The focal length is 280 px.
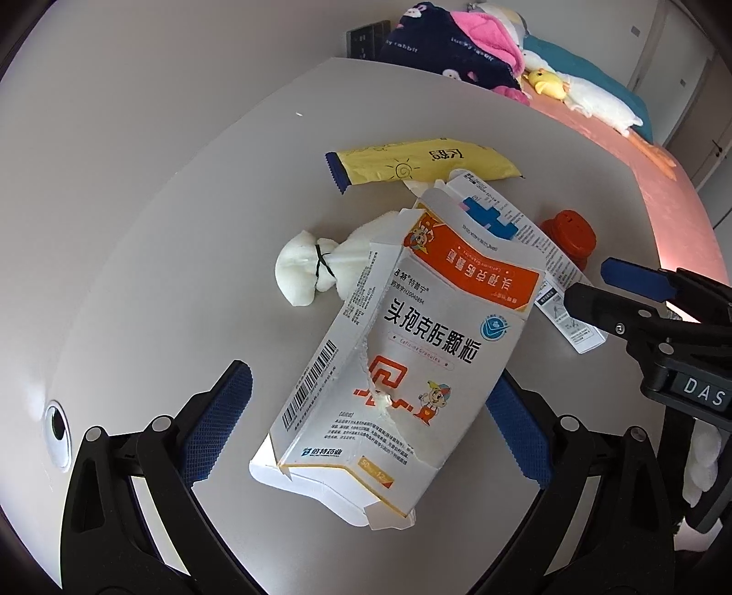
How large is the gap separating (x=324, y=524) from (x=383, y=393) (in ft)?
0.302

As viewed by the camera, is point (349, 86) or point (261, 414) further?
point (349, 86)

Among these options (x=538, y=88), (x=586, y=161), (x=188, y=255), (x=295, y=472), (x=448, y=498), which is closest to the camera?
(x=295, y=472)

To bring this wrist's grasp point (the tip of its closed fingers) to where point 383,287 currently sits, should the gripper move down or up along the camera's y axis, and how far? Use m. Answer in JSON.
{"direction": "up", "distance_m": 0.036}

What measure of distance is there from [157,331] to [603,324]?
0.251 metres

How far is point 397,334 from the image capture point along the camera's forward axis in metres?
0.089

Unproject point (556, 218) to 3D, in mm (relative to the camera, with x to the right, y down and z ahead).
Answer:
(124, -48, 151)

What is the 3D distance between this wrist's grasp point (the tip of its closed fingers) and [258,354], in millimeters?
60

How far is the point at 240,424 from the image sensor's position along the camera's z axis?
4.96 inches

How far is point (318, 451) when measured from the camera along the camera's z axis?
3.11 inches

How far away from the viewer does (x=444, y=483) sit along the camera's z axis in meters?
0.115

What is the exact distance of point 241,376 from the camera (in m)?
0.096

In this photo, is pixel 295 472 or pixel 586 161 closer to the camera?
pixel 295 472

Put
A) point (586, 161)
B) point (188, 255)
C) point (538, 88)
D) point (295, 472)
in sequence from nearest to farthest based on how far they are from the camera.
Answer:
point (295, 472) → point (188, 255) → point (586, 161) → point (538, 88)

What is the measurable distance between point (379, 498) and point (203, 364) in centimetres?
11.9

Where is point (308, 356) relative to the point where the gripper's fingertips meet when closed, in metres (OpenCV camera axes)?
(-0.031, -0.001, 0.013)

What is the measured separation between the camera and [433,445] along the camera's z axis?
8.4cm

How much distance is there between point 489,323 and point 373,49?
1.849 feet

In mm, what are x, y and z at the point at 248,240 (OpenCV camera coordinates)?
(-79, -33, 174)

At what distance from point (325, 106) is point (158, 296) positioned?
0.239 metres

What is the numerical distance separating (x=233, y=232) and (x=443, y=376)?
16.3 cm

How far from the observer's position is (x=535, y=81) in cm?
86.7

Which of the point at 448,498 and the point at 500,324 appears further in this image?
the point at 448,498

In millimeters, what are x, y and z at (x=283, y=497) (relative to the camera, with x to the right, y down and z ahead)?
(-43, 104, 110)

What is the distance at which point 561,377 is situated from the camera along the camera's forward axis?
13.7 cm

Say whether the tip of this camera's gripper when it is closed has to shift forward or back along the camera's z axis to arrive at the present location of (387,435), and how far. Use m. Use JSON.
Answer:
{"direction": "back", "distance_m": 0.050}

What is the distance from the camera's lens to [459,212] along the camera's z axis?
103 millimetres
